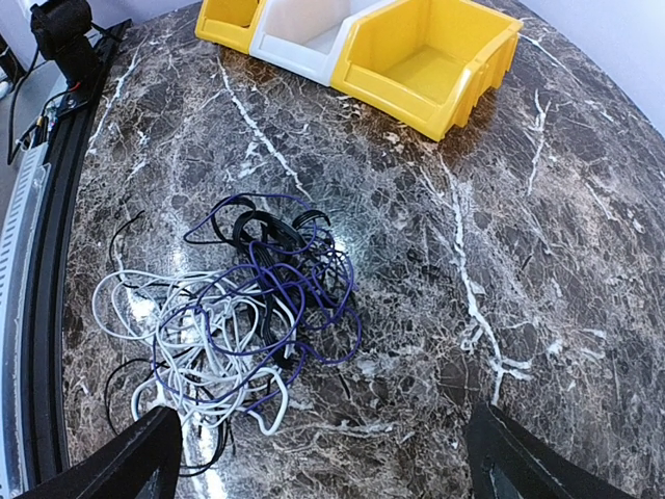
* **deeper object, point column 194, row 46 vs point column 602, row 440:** point column 194, row 46
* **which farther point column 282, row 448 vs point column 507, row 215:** point column 507, row 215
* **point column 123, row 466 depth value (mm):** 62
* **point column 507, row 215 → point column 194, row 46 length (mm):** 464
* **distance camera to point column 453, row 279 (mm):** 244
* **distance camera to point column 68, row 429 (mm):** 209
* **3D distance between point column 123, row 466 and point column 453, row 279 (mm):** 231
